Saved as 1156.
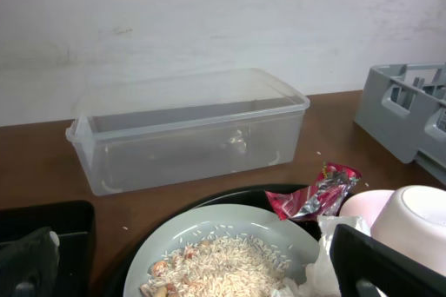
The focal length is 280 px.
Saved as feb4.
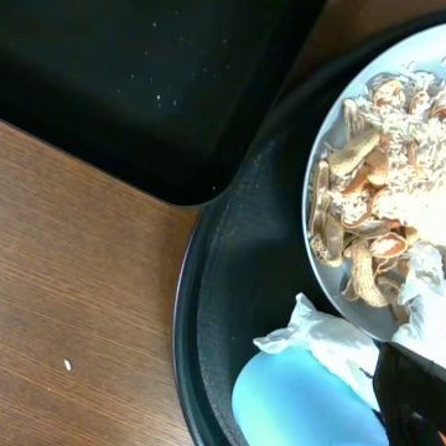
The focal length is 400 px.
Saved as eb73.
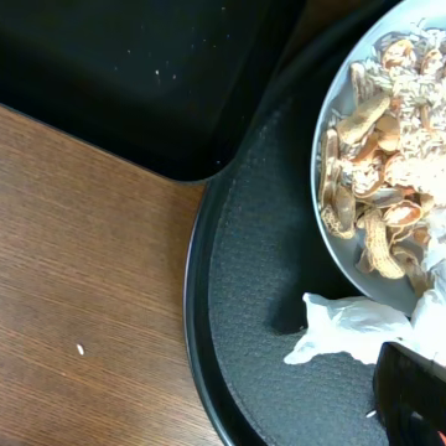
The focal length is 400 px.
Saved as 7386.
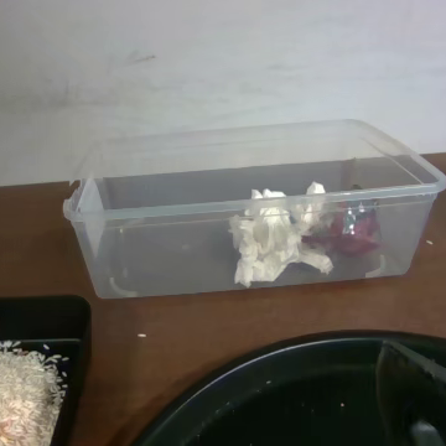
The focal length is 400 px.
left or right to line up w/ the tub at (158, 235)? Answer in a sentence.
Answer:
The answer is left.
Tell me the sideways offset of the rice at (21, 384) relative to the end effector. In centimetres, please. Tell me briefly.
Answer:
11cm to the left, more or less.
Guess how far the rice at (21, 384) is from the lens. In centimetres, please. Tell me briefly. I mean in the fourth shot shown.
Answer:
Close to 28cm.
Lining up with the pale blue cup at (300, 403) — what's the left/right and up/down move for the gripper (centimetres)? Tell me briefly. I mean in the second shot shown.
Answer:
Approximately 6cm to the right and 10cm down.
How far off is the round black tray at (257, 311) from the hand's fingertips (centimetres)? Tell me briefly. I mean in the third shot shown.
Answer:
Roughly 16cm.
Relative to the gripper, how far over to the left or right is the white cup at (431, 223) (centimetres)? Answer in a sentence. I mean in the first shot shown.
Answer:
My estimate is 17cm to the right.
